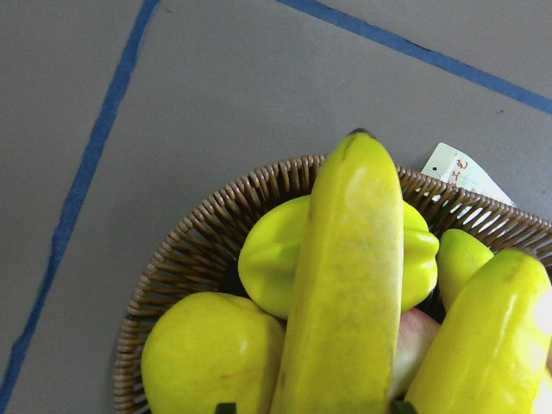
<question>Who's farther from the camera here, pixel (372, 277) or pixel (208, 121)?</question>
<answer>It would be pixel (208, 121).</answer>
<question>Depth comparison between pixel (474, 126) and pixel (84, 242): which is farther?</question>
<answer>Pixel (474, 126) is further.</answer>
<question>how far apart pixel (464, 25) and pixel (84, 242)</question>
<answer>It's about 11 inches.</answer>
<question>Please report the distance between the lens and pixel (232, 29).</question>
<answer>10 inches.</answer>
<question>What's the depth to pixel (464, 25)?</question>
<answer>Approximately 11 inches.</answer>
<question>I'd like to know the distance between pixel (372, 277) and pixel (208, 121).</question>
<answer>Roughly 6 inches.</answer>
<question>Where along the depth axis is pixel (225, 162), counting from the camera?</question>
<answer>The camera is 10 inches from pixel (225, 162).</answer>
